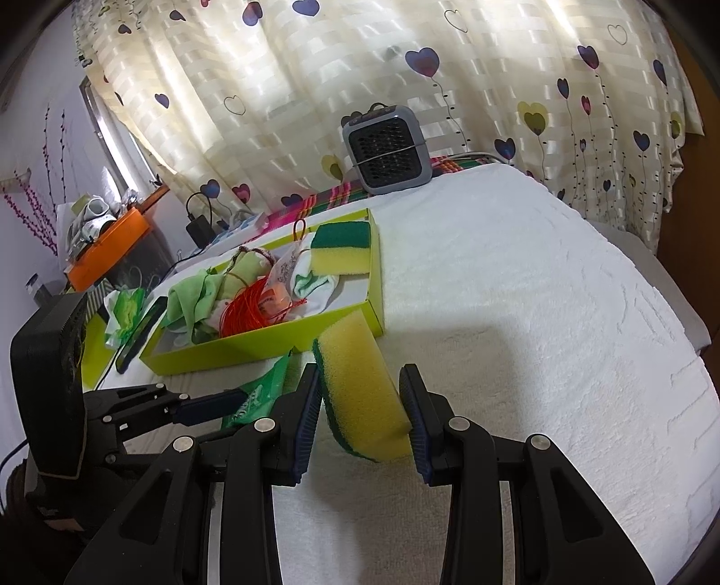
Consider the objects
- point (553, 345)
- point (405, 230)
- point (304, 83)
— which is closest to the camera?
point (553, 345)

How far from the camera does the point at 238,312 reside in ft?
0.729

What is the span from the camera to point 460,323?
6.86 inches

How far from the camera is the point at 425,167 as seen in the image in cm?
36.7

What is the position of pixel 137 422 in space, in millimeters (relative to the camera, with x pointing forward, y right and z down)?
(121, -140, 77)

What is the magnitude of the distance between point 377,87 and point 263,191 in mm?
326

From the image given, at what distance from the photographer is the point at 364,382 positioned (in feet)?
0.323

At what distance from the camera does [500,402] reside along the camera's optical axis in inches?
4.92

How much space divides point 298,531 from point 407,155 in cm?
43.0

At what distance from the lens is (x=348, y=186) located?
1.721 feet

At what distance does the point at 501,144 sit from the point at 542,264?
36.6cm

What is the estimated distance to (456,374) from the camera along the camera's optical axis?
0.489 ft

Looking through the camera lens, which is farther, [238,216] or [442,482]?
[238,216]

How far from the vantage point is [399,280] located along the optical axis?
23.1 cm

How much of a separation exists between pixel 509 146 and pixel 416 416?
1.733 ft

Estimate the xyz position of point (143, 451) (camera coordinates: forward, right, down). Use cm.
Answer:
(18.2, -21.3, 14.9)

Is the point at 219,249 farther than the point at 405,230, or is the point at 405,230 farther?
the point at 219,249

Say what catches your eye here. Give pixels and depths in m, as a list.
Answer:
- yellow-and-green sponge [360,387]: 0.098 m
